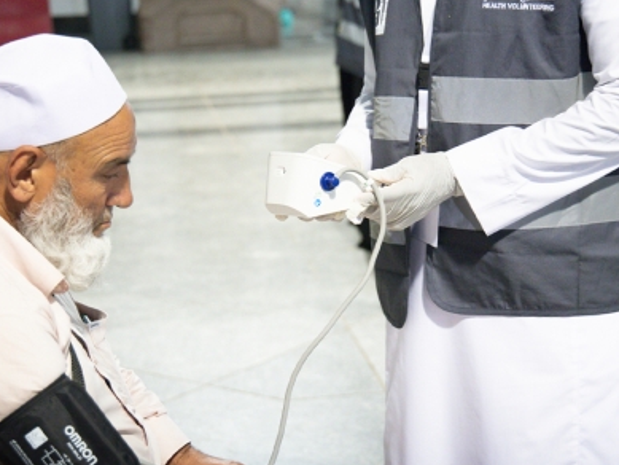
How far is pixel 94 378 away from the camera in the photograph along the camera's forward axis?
172cm

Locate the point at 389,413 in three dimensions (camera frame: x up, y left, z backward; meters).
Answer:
(-0.37, -0.16, -2.19)

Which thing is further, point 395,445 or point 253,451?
point 253,451

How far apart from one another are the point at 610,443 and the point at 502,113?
2.06 ft

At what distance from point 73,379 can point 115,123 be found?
429 mm

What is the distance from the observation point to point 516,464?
1967mm

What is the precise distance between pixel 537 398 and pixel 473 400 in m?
0.12

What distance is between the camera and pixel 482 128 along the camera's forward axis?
187 cm

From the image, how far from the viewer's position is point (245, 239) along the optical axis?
215 inches

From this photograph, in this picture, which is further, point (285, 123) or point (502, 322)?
point (285, 123)

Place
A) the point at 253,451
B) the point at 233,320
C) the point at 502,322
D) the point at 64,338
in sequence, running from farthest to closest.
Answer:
1. the point at 233,320
2. the point at 253,451
3. the point at 502,322
4. the point at 64,338

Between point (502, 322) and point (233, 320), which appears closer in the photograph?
point (502, 322)

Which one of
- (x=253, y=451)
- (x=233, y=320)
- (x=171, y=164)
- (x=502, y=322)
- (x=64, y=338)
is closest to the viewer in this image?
(x=64, y=338)

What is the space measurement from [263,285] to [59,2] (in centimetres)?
1095

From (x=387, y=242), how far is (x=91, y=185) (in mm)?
589

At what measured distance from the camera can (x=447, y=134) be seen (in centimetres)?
190

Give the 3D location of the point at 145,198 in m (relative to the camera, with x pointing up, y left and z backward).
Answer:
(0.20, 0.96, -6.27)

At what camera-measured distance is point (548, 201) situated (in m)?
1.86

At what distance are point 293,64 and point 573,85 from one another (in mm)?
10059

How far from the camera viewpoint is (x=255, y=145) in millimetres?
7576

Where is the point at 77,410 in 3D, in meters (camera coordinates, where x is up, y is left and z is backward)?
(-0.24, 0.31, -1.45)

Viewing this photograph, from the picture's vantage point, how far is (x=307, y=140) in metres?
7.59

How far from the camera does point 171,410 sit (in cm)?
356
